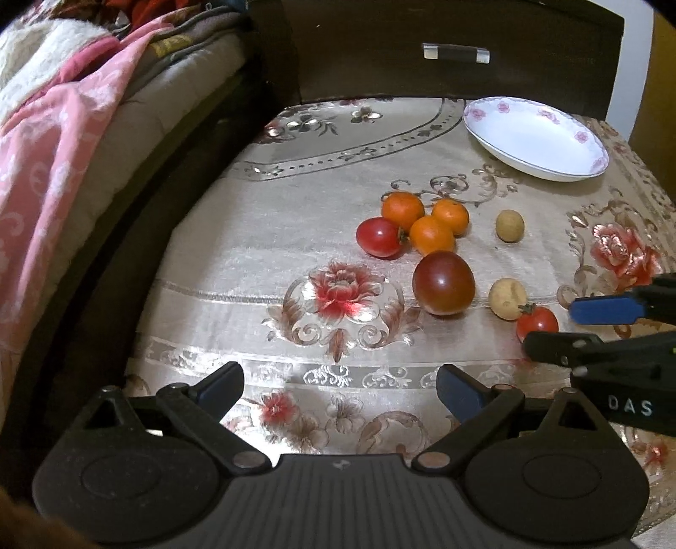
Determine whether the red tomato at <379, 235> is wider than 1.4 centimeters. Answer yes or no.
yes
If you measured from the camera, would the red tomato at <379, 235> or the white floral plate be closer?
red tomato
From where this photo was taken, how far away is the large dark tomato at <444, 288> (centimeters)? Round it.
18
